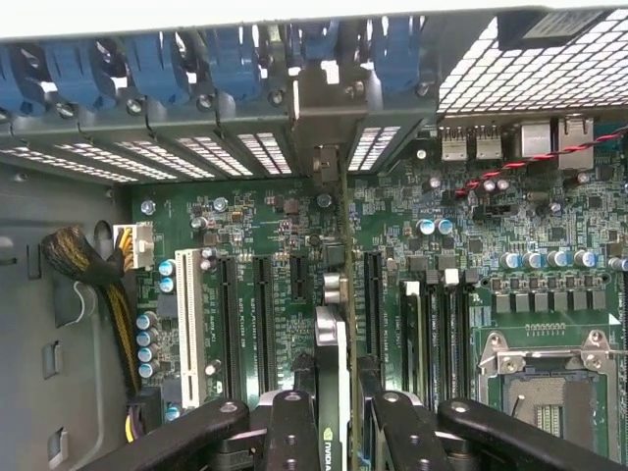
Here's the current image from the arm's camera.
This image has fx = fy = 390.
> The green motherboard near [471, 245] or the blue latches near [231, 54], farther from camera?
My answer is the green motherboard.
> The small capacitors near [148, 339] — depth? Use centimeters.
I'd estimate 21.6 centimeters.
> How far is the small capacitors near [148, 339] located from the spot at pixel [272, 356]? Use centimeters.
My estimate is 7.0 centimeters.
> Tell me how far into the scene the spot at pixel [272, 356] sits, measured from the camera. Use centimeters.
The depth is 21.9 centimeters.
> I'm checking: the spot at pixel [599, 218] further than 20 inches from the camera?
no
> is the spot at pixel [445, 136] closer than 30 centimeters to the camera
yes
